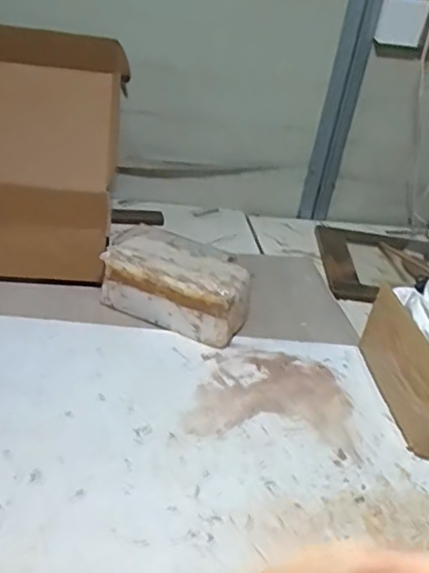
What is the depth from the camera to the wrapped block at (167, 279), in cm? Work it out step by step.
Opposite edges: (100, 255), (248, 311)
Physical size across the view ≈ 26.0 cm
Size in pixels = √((248 − 100)² + (311 − 255)²) = 158 px
Focal length ≈ 600 px
Distance = focal length × physical size / size in pixels = 600 × 26.0 / 158 = 98.7 cm
